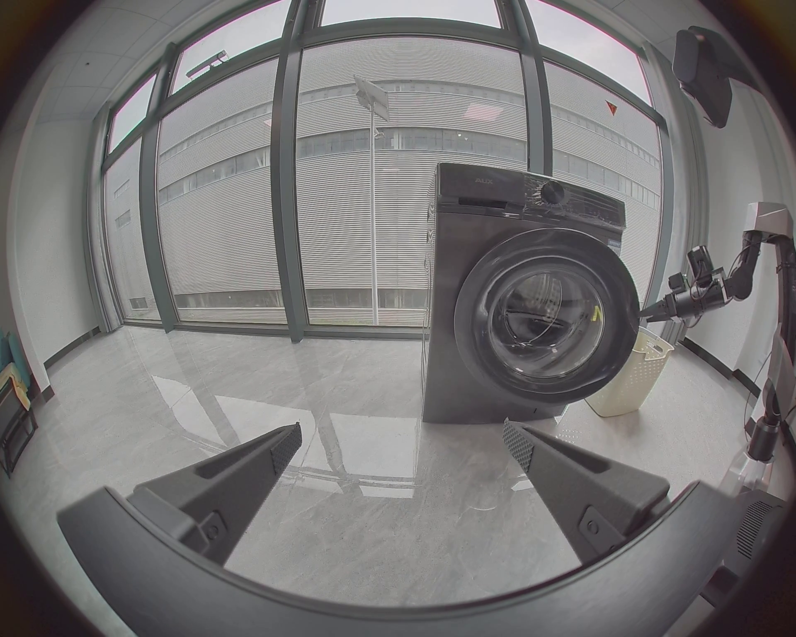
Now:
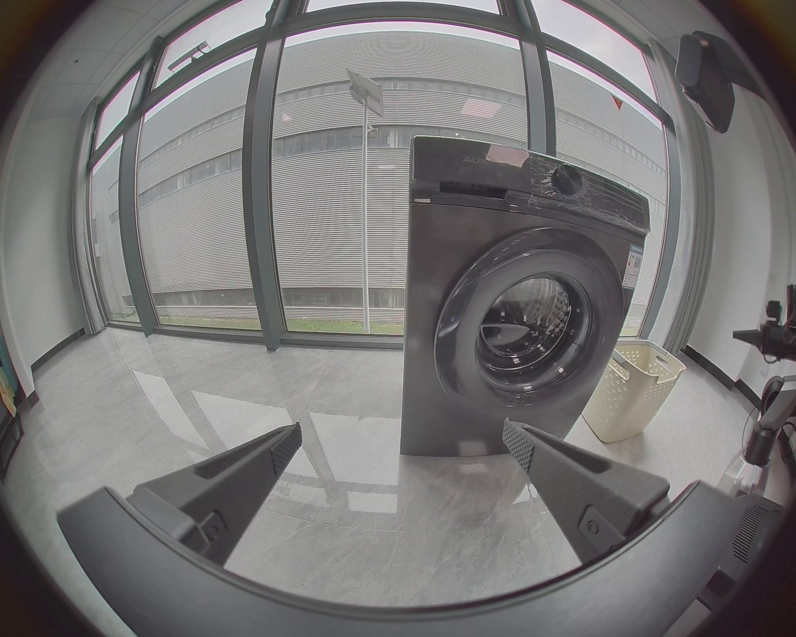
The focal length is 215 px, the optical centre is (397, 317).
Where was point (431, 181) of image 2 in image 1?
[452, 196]
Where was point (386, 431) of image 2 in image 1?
[407, 406]
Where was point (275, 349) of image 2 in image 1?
[299, 340]
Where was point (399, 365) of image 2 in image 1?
[417, 351]
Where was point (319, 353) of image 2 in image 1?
[341, 343]
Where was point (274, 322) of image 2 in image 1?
[298, 314]
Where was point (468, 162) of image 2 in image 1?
[479, 182]
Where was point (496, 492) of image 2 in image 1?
[506, 453]
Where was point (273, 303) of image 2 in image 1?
[298, 297]
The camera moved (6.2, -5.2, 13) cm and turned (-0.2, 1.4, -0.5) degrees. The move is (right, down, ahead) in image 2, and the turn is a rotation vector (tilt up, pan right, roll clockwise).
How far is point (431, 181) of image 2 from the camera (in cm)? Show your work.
Same point in image 1: (452, 196)
Lens distortion: too large to triangulate
Depth by eye ≈ 31.5 cm
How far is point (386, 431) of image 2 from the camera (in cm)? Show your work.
Same point in image 1: (407, 406)
Lens distortion: too large to triangulate
Depth by eye ≈ 72.2 cm
